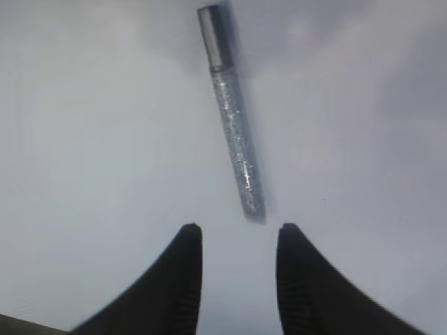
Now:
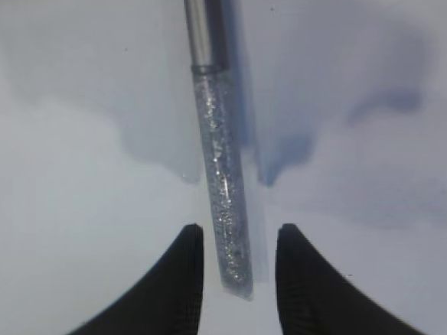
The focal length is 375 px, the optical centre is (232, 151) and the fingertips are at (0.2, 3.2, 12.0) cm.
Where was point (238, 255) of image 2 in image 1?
[253, 190]
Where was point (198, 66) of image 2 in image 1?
[213, 67]
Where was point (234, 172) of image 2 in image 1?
[245, 134]
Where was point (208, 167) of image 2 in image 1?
[227, 132]
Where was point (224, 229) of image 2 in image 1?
[243, 171]
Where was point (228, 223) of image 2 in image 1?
[245, 166]
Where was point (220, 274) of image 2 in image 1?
[241, 205]
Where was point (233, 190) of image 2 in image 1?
[246, 144]
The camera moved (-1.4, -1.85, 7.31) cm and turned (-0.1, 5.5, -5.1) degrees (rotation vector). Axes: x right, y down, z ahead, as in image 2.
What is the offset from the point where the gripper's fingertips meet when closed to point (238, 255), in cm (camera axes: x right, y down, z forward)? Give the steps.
Same point in image 1: (253, 190)
Lens distortion: small
With the camera's turn undone = (253, 190) rotated by (0.1, -5.5, 5.1) degrees = (213, 189)
Disparity in y = 189 − 255 = -66 px
Pixels from centre = 189 − 151 = 38 px
Depth = (focal length × move down − pixels from centre × move ahead) ÷ disparity = (375 × (-1.85) − 38 × 7.31) ÷ (-66) = (-693.75 − 277.78) ÷ (-66) = -971.53 ÷ (-66) = 14.7 cm
Right of the camera = (x − centre x) × depth ÷ focal length = (238 − 232) × 14.7 ÷ 375 = 0.2 cm
Down from the camera = (y − centre y) × depth ÷ focal length = (255 − 151) × 14.7 ÷ 375 = 4.1 cm
From the fingertips = (right, down, depth) − fingertips = (0.2, 4.1, 14.7) − (0.2, 3.2, 12.0) = (0.0, 0.9, 2.7) cm
Is that point where the fingertips would close? no
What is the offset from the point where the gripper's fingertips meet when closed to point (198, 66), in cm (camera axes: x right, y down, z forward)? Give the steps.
Same point in image 1: (213, 67)
Lens distortion: small
With the camera's turn undone = (213, 67) rotated by (0.1, -5.5, 5.1) degrees = (184, 63)
Disparity in x = 184 − 198 = -14 px
Pixels from centre = 184 − 232 = -48 px
Depth = (focal length × move right − pixels from centre × move ahead) ÷ disparity = (375 × (-1.4) − (-48) × 7.31) ÷ (-14) = (-525 − (-350.88)) ÷ (-14) = -174.12 ÷ (-14) = 12.4 cm
Right of the camera = (x − centre x) × depth ÷ focal length = (198 − 232) × 12.4 ÷ 375 = -1.1 cm
Down from the camera = (y − centre y) × depth ÷ focal length = (66 − 151) × 12.4 ÷ 375 = -2.8 cm
From the fingertips = (right, down, depth) − fingertips = (-1.1, -2.8, 12.4) − (0.2, 3.2, 12.0) = (-1.3, -6.0, 0.4) cm
Is that point where the fingertips would close? no
